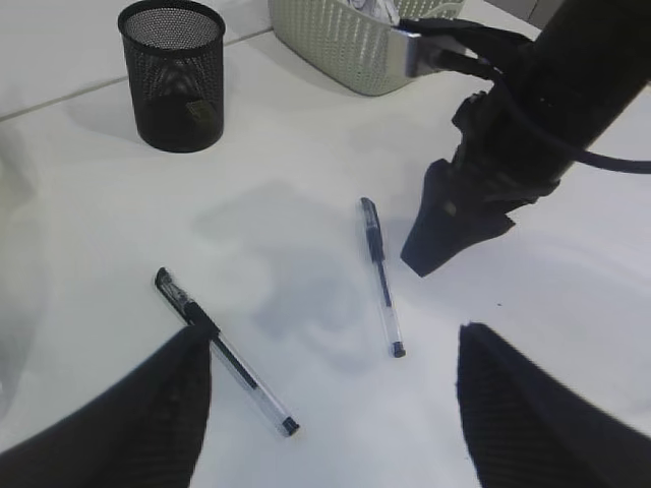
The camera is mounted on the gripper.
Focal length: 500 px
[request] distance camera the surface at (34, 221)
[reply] ~38.5 cm
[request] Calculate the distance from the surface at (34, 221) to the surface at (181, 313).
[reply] ~14.3 cm
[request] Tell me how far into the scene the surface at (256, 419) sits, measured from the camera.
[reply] ~31.2 cm
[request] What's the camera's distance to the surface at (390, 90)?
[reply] ~57.0 cm
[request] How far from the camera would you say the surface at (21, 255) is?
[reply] ~36.3 cm
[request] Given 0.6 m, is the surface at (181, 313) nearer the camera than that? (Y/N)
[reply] Y
